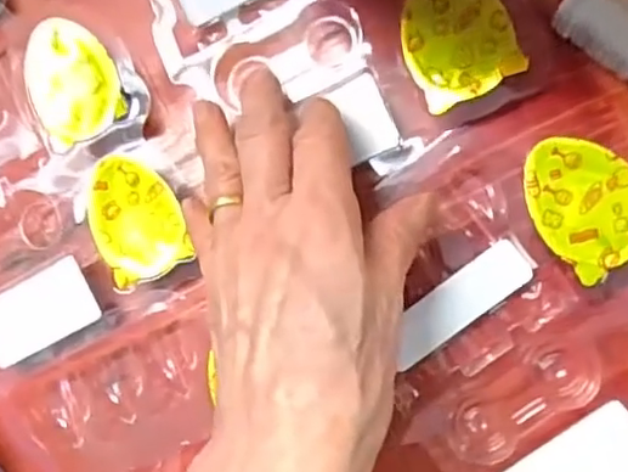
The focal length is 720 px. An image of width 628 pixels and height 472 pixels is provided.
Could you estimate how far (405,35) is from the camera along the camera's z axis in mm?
286

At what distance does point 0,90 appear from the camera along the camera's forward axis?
0.34 metres

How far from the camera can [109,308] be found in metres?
0.31

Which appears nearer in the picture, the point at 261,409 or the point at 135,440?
the point at 261,409

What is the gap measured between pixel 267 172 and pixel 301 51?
83 millimetres

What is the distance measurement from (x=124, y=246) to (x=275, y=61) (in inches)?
3.88

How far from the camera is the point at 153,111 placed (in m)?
0.31

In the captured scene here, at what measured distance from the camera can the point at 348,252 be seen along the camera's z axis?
218 millimetres

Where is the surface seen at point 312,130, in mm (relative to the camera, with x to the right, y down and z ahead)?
(-1, -36, 254)

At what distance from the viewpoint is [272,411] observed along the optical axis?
201 millimetres

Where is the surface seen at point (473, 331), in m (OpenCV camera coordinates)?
(0.063, 0.038, 0.281)

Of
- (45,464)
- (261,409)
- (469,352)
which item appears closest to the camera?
(261,409)

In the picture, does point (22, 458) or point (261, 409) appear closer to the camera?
point (261, 409)

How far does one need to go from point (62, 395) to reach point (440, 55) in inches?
8.48

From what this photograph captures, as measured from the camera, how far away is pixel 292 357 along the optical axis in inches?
8.16

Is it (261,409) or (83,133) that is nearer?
(261,409)

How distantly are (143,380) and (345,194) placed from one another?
13.9cm

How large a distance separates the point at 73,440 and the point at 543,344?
0.20 m

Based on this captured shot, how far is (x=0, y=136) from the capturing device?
13.32 inches

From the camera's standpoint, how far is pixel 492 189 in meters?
0.29

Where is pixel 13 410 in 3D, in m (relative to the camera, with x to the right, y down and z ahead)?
(-0.134, 0.078, 0.313)

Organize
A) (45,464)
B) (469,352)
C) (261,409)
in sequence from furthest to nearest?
(45,464) > (469,352) > (261,409)
